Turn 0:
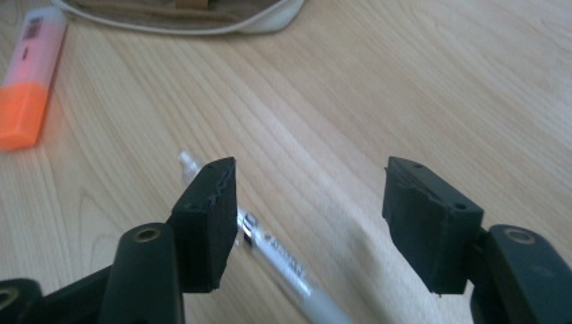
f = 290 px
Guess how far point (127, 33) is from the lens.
roughly 21.3 cm

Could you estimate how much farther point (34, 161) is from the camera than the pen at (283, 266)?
roughly 4.7 cm

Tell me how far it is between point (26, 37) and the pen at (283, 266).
roughly 23.3 cm

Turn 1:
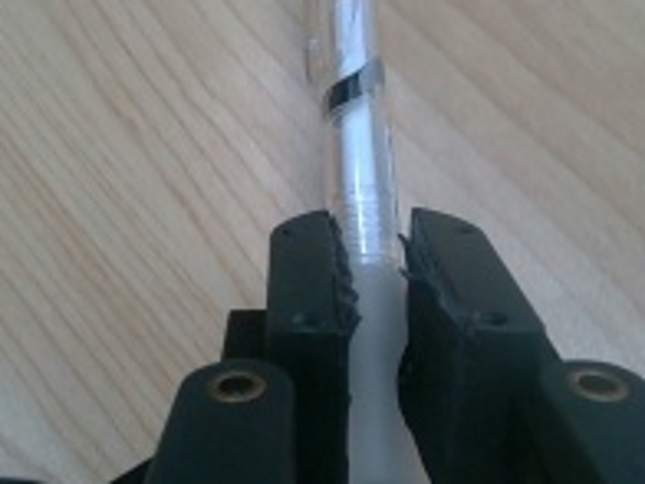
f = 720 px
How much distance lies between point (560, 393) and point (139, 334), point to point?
roughly 8.8 cm

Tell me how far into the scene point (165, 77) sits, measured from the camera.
roughly 16.1 cm

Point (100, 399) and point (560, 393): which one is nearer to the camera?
point (560, 393)

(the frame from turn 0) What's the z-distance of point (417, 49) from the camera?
roughly 18.0 cm

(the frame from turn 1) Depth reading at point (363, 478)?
roughly 8.9 cm

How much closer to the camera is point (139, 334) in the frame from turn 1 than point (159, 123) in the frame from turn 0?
3.8 cm

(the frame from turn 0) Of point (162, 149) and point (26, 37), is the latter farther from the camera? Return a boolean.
true

